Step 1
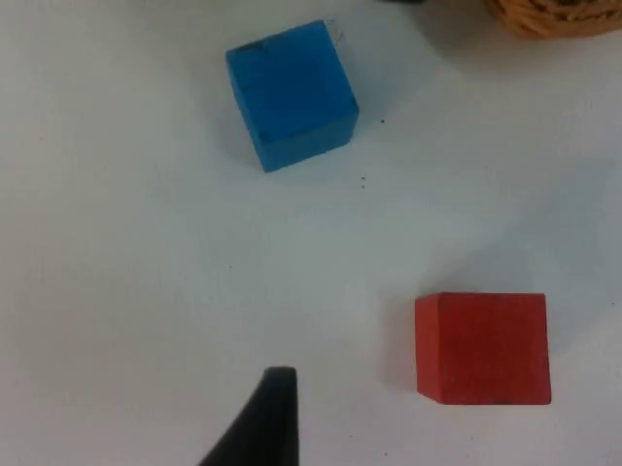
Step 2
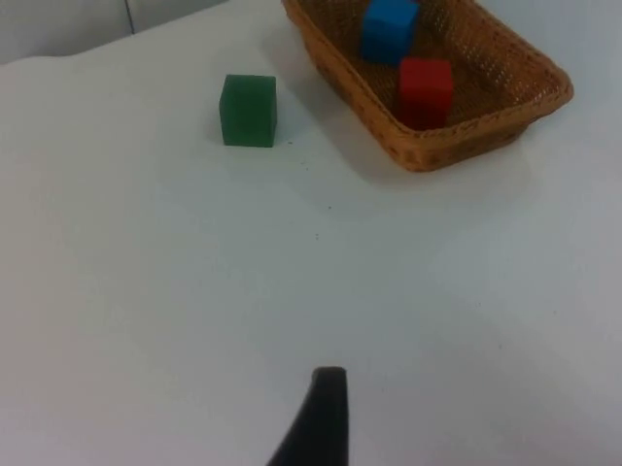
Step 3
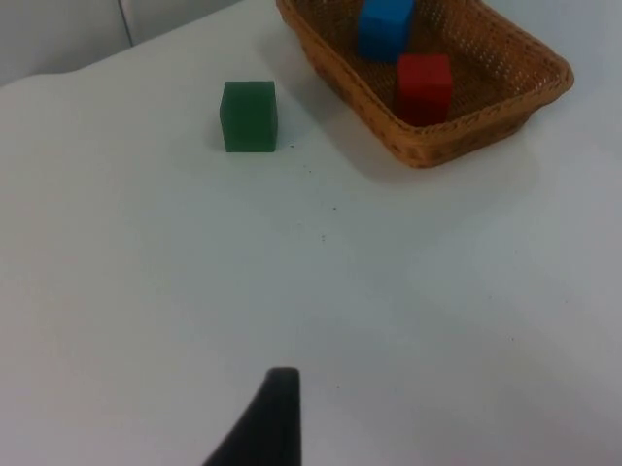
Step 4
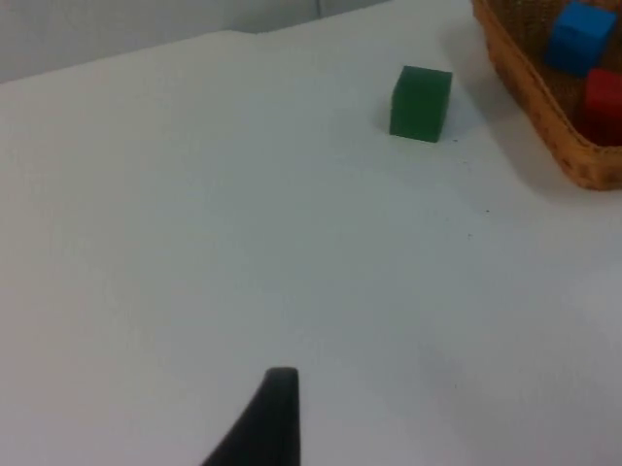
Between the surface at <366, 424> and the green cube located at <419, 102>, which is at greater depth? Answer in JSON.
{"estimate": "green cube located at <419, 102>"}
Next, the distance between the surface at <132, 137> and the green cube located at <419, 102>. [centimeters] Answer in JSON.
{"estimate_cm": 29}
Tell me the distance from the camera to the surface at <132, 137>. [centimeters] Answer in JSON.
{"estimate_cm": 61}
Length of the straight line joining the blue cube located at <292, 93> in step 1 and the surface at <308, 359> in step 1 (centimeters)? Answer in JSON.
{"estimate_cm": 13}
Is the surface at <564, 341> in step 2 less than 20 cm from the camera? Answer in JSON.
{"estimate": false}
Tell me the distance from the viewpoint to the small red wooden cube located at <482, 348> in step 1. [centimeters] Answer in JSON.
{"estimate_cm": 26}
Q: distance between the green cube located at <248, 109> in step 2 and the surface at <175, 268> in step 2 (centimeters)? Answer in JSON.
{"estimate_cm": 17}
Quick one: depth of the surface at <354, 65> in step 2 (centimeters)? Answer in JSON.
{"estimate_cm": 67}
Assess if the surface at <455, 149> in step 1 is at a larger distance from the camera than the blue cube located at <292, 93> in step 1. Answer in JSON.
{"estimate": true}
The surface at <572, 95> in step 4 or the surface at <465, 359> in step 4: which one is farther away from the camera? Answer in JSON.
{"estimate": "surface at <572, 95> in step 4"}
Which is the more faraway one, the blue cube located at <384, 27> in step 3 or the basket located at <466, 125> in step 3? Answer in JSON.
{"estimate": "blue cube"}
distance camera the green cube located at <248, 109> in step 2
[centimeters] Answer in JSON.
{"estimate_cm": 56}
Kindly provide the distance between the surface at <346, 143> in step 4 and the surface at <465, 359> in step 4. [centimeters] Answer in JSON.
{"estimate_cm": 26}
